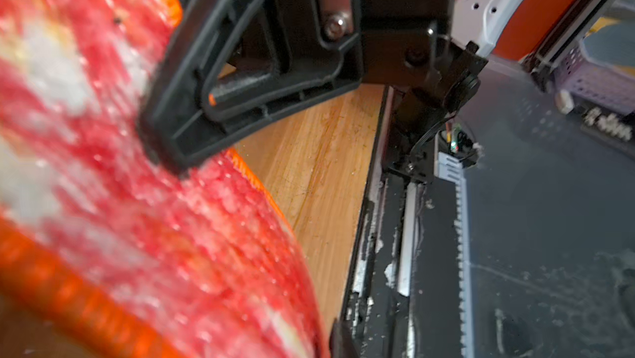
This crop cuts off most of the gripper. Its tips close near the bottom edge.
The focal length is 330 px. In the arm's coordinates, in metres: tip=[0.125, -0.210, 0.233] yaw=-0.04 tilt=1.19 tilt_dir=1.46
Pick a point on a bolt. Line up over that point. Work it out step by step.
Bolt: at (336, 23)
Going straight down, the gripper lands at: (294, 343)
Error right in the picture: about 0.002 m
Error up in the picture: about 0.067 m
Picture right, in the arm's axes = (cos(yaw), sin(yaw)) = (cos(-0.04), sin(-0.04)) = (0.999, -0.040)
Picture up, in the arm's axes = (-sin(yaw), cos(yaw)) = (0.040, 0.999)
Move = error right * picture right + error up * picture up = 0.002 * (0.999, -0.040) + 0.067 * (0.040, 0.999) = (0.005, 0.067) m
Target = tip + move = (0.125, -0.210) + (0.005, 0.067) = (0.130, -0.143) m
Length of the move = sqrt(0.005^2 + 0.067^2) = 0.067 m
Already lined up (within 0.02 m)? 0.067 >= 0.02, so no
